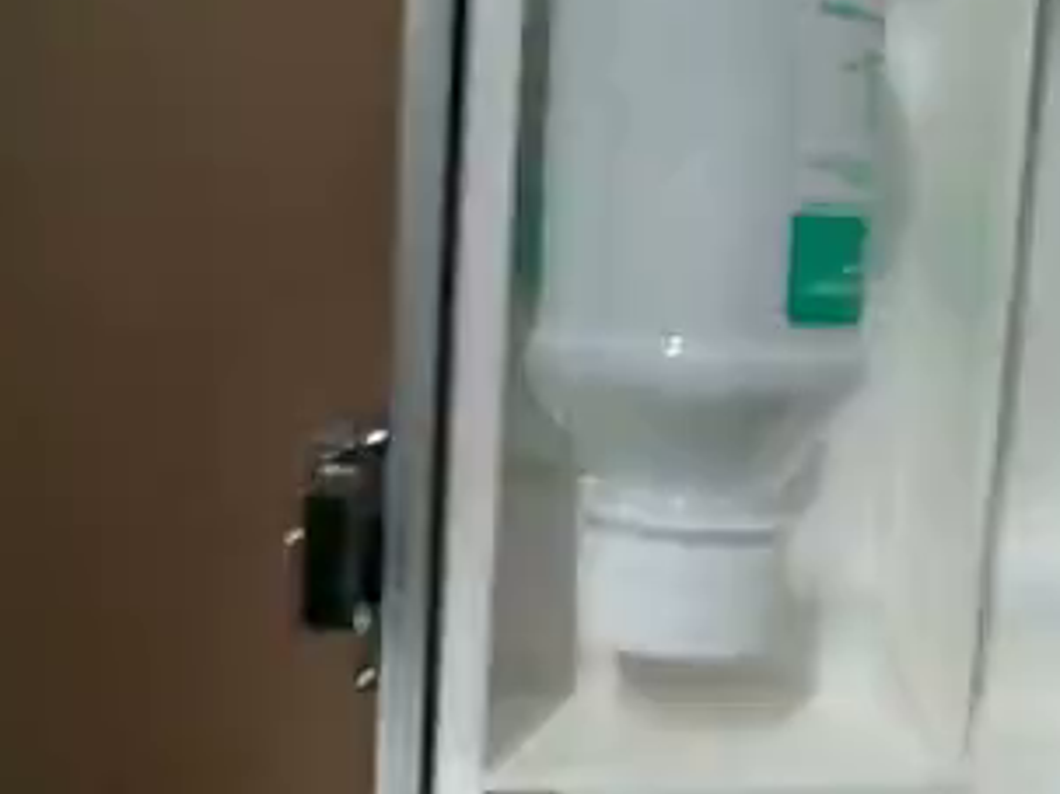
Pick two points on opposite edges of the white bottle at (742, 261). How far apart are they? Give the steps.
Actual size ≈ 4.0 cm
Endpoints: (544, 252), (862, 267)
Apparent size = √((862 - 544)² + (267 - 252)²) = 318 px
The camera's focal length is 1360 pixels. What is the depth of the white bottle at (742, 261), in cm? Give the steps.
Distance = focal length × actual size / apparent size = 1360 × 4.0 / 318 = 17.1 cm
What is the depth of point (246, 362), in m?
0.276
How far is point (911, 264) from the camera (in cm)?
20.4
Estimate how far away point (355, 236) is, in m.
0.276
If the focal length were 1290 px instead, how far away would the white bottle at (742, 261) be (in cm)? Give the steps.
Distance = focal length × actual size / apparent size = 1290 × 4.0 / 318 = 16.2 cm
